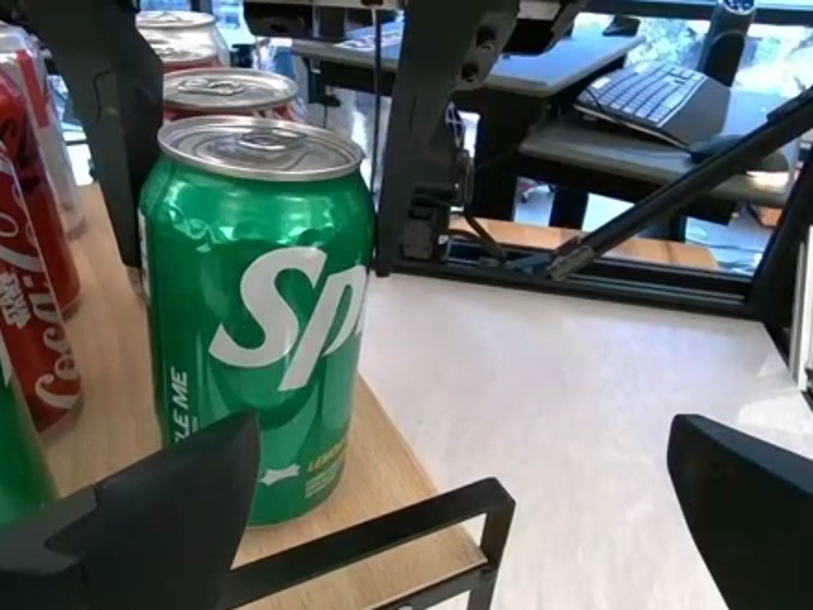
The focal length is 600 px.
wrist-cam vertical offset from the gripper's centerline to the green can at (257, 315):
0.3 inches up
